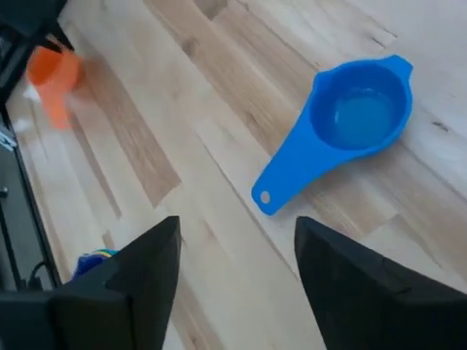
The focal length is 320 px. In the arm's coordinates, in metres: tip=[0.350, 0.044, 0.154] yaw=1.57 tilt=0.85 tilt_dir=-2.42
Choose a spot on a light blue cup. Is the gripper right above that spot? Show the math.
Light blue cup: at (353, 118)
Where the gripper would land: (352, 244)
Gap right in the image ≈ 0.012 m
Gap up in the image ≈ 0.094 m
Image right, in the arm's axes = (cos(yaw), sin(yaw)) = (cos(1.57), sin(1.57)) = (0.001, 1.000)
Image up, in the arm's axes = (-sin(yaw), cos(yaw)) = (-1.000, 0.001)
Move = gap right * image right + gap up * image up = 0.012 * (0.001, 1.000) + 0.094 * (-1.000, 0.001) = (-0.094, 0.012) m
New position = tip + move = (0.350, 0.044) + (-0.094, 0.012) = (0.256, 0.056) m
Distance to move = sqrt((-0.094)^2 + 0.012^2) = 0.095 m
Lined up (within 0.02 m)? 0.095 >= 0.02, so no
